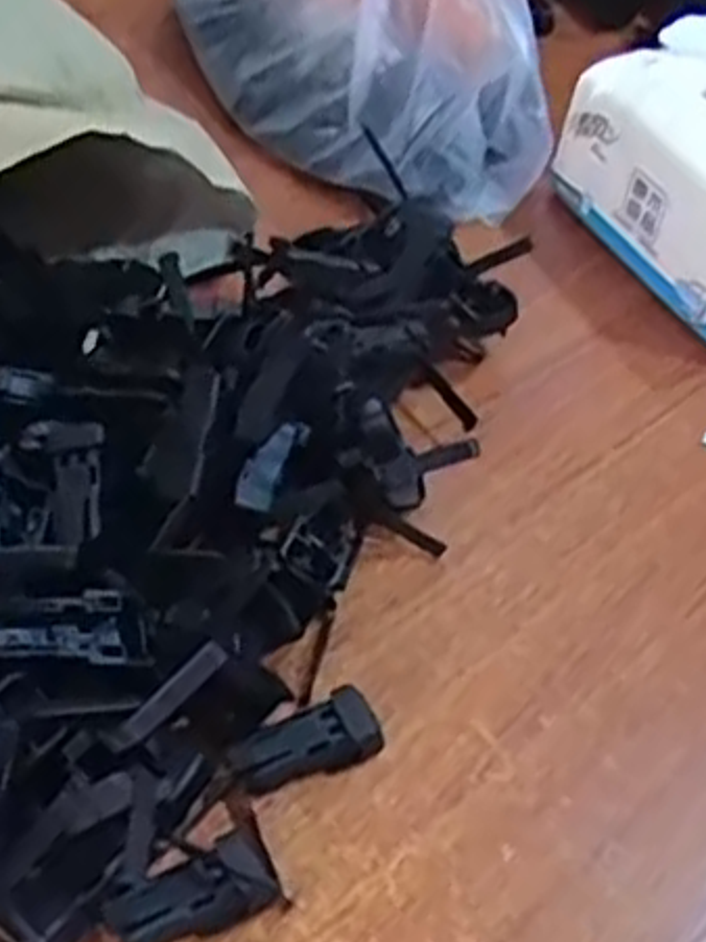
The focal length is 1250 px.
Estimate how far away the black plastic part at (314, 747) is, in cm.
38.3
